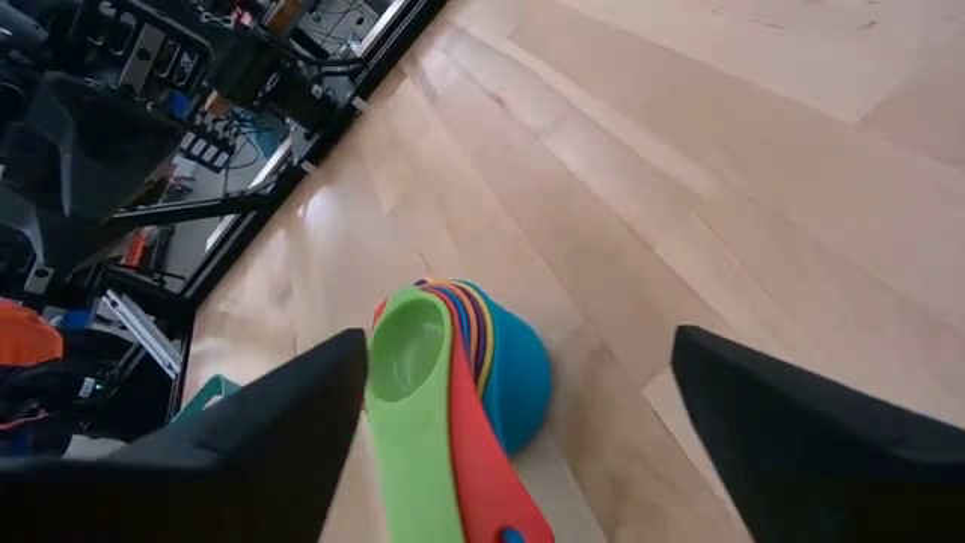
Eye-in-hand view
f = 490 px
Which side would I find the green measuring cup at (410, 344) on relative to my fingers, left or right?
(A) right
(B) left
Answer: B
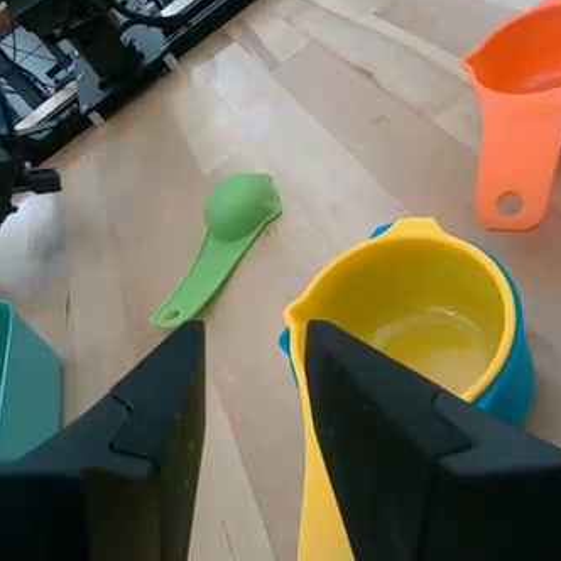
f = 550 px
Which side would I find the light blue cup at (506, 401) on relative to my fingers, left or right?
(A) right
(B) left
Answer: A
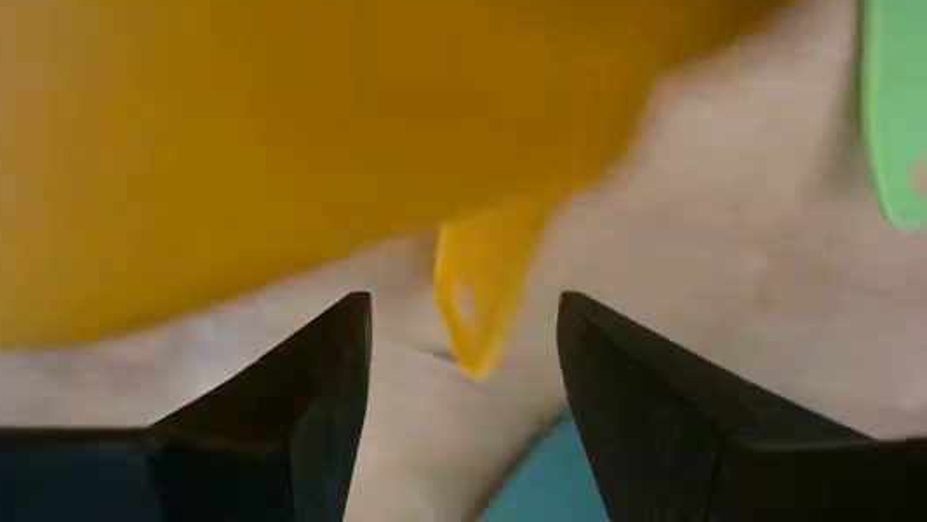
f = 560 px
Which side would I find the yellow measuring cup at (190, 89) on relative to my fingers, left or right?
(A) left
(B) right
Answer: A
